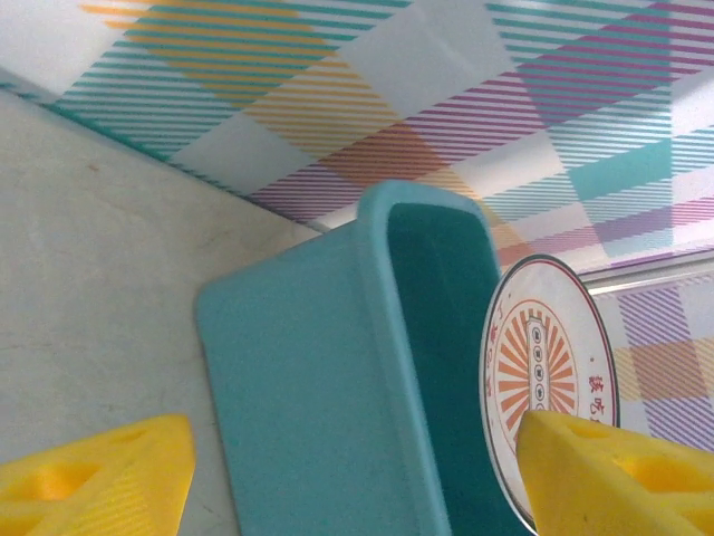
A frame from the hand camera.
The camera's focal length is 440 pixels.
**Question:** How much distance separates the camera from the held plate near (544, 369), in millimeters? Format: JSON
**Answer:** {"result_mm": 310}

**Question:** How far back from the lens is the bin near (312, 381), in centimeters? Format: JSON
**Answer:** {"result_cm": 26}

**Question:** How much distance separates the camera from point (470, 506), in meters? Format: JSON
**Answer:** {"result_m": 0.41}

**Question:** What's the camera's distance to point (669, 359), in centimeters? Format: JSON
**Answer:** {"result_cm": 71}

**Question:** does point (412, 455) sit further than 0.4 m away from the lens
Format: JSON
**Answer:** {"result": false}

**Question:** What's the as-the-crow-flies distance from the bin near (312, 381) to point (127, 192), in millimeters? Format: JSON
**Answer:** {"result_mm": 193}

